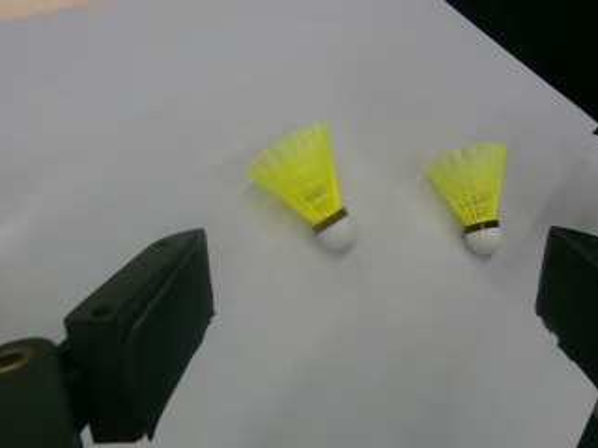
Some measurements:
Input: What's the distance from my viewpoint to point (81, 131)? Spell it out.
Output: twenty-nine centimetres
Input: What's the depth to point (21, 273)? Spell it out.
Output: twenty-four centimetres
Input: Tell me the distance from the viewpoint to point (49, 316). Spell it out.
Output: twenty-three centimetres
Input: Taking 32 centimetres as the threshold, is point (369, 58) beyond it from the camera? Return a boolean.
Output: true
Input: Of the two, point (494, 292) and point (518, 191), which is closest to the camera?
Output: point (494, 292)
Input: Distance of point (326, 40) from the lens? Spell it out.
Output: forty centimetres
